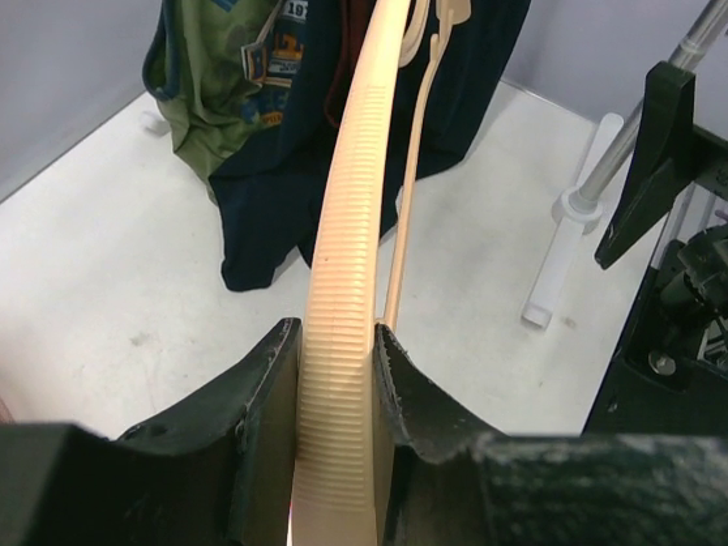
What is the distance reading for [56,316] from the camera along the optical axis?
54.5cm

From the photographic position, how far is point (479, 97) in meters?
0.65

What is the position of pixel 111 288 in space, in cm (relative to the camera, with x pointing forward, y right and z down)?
(56.7, -28.4, 1.7)

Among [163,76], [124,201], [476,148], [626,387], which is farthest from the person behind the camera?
[476,148]

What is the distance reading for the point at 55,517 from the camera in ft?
0.12

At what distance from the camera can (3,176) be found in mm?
626

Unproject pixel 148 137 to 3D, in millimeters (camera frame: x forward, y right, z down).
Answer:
(681, -290, -182)

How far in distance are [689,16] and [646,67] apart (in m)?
0.08

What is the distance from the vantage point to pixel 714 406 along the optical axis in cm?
55.8

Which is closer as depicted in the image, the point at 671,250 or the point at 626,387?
the point at 626,387

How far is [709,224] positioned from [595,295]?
22.0 centimetres

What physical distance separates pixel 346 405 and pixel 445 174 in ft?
1.99

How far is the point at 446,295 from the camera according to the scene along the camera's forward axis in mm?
600

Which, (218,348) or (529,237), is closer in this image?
(218,348)

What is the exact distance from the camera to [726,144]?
28.1 centimetres

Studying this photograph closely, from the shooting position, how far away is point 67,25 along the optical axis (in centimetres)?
60.0

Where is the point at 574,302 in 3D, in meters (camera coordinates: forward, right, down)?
(0.611, 0.249, 0.035)

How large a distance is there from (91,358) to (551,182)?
60.7 cm

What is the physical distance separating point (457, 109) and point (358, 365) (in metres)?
0.57

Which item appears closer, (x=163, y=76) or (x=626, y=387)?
(x=163, y=76)

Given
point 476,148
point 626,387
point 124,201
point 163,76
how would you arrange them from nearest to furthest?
point 163,76
point 626,387
point 124,201
point 476,148

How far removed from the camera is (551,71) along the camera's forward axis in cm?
79.9

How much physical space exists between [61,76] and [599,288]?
28.15 inches
